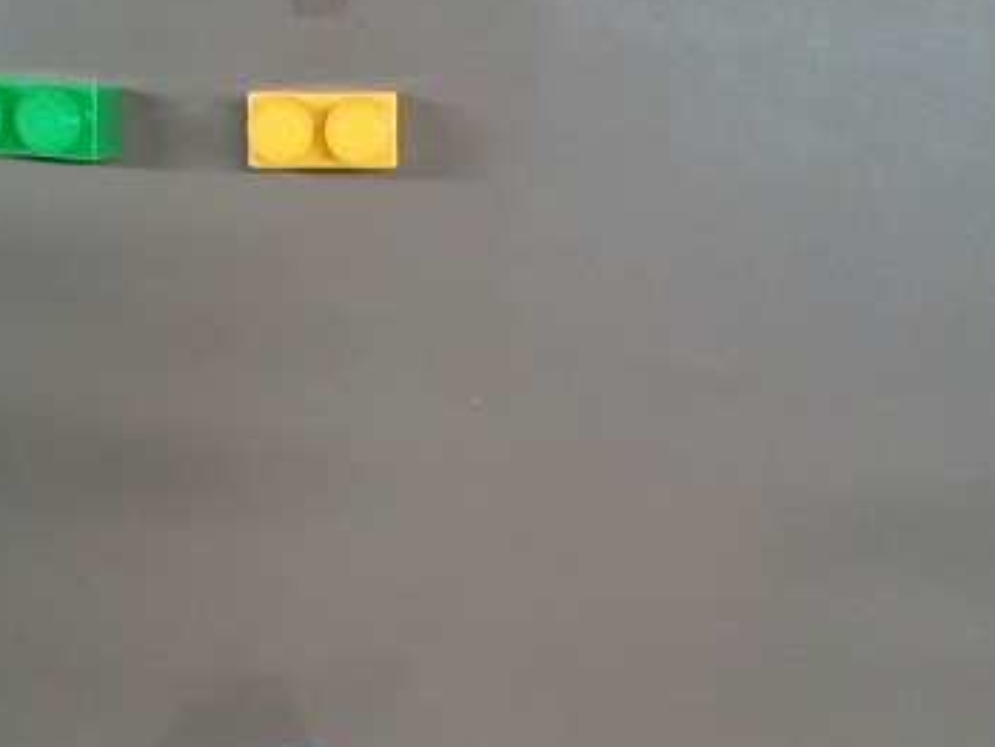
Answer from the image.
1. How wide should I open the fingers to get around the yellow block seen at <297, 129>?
30 millimetres
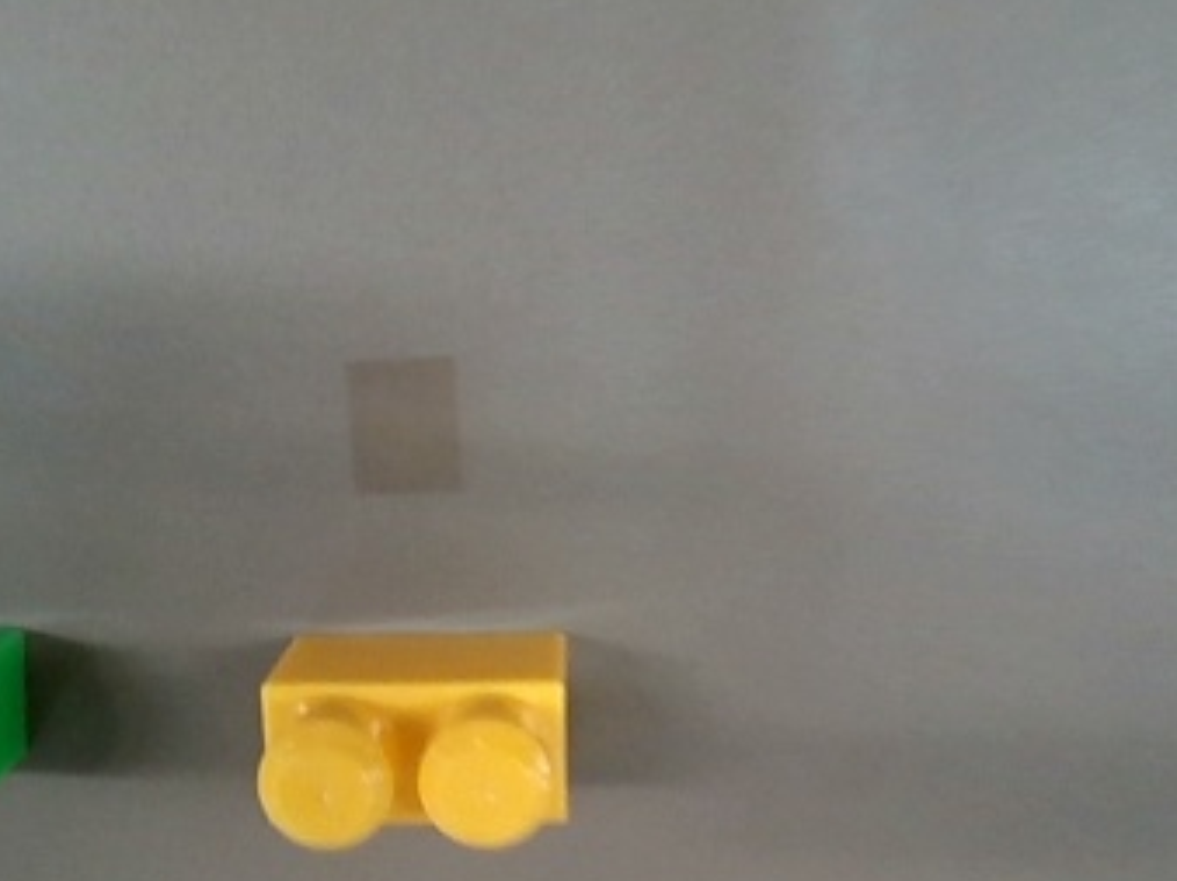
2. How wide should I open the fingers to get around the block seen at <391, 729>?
60 millimetres
